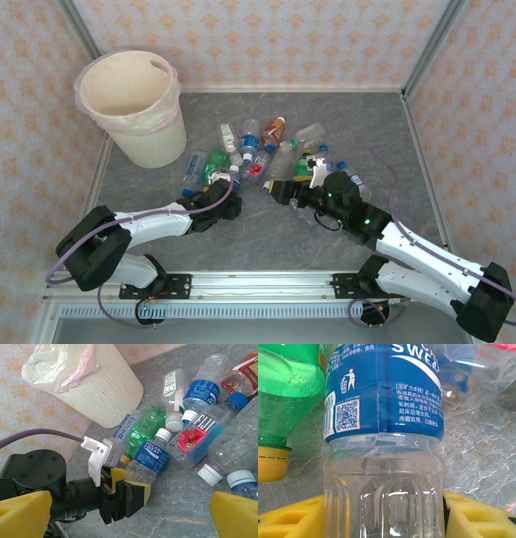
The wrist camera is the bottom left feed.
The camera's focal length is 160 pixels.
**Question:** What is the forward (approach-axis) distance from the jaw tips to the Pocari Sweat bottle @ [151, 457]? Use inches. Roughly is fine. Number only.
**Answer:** 8

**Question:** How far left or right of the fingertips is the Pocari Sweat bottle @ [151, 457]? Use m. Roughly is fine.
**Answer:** right 0.04

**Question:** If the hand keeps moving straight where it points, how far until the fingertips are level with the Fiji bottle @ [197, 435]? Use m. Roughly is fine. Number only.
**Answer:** 0.18

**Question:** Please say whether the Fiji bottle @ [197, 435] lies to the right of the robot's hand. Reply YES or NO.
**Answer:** YES

